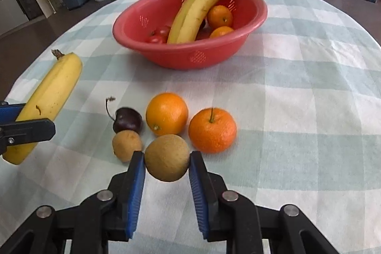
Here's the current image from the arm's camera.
The small brown round fruit at <167, 163> or the red bowl at <192, 60>, which one's closer?
Answer: small brown round fruit
Quick one: is the small brown round fruit at <167, 163> under 6 cm wide? True or false?
Answer: True.
For this image, determine the depth of the dark cherry at <127, 120>. Give it in cm. Digits only.
Answer: 19.3
